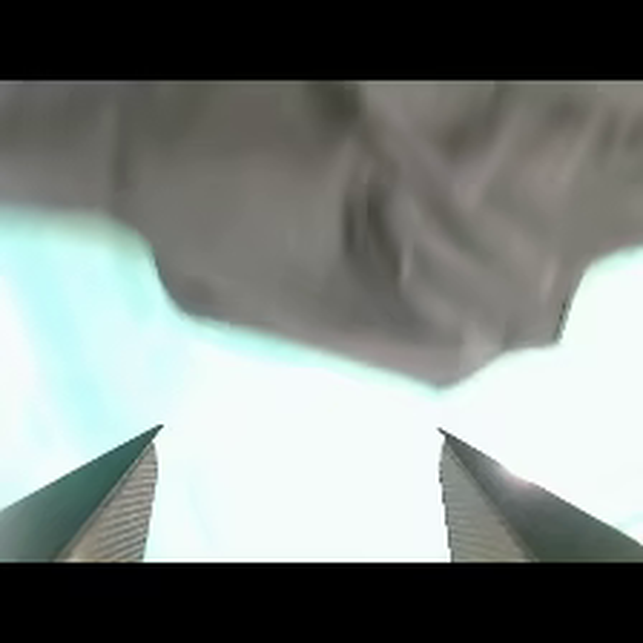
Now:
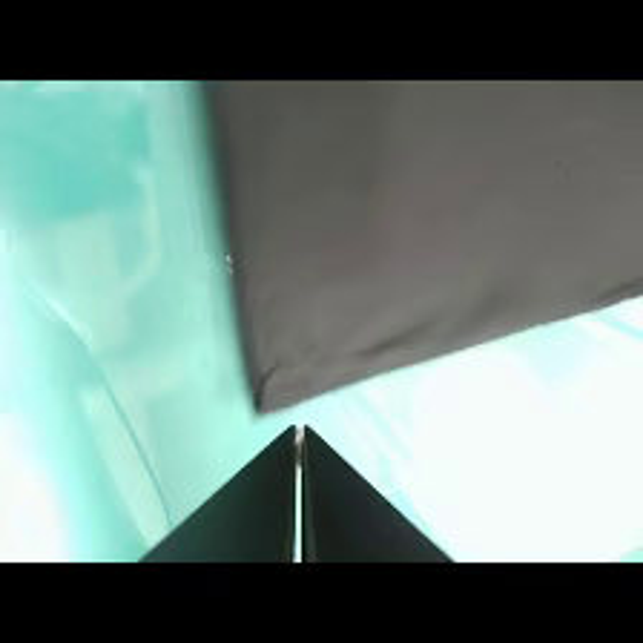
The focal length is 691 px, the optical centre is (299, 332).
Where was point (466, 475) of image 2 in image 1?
[263, 489]
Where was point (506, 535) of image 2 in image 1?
[339, 546]
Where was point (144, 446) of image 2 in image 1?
out of view
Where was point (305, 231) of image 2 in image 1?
out of view
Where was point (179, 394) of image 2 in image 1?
out of view
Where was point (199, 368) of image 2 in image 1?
out of view
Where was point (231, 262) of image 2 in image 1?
out of view
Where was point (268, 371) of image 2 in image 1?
out of view
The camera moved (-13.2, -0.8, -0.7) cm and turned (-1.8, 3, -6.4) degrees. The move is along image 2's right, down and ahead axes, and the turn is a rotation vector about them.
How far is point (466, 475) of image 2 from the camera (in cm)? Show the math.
Match in image 1: (263, 489)
Lens distortion: small
Corrected for the turn = (263, 489) rotated by (1.8, -3, 6.4) degrees = (211, 460)
Shift in x = 211 - 466 = -255 px
Pixels from centre = 211 - 299 = -88 px
Depth = (focal length · move right - pixels from centre · move ahead) / shift = (691 · (-13.2) - (-88) · (-0.7)) / (-255) = (-9121.2 - 61.6) / (-255) = -9182.8 / (-255) = 36.0 cm
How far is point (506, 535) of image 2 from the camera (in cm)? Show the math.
Match in image 1: (339, 546)
Lens distortion: small
Corrected for the turn = (339, 546) rotated by (1.8, -3, 6.4) degrees = (280, 523)
Shift in x = 280 - 506 = -226 px
Pixels from centre = 280 - 299 = -19 px
Depth = (focal length · move right - pixels from centre · move ahead) / shift = (691 · (-13.2) - (-19) · (-0.7)) / (-226) = (-9121.2 - 13.3) / (-226) = -9134.5 / (-226) = 40.4 cm
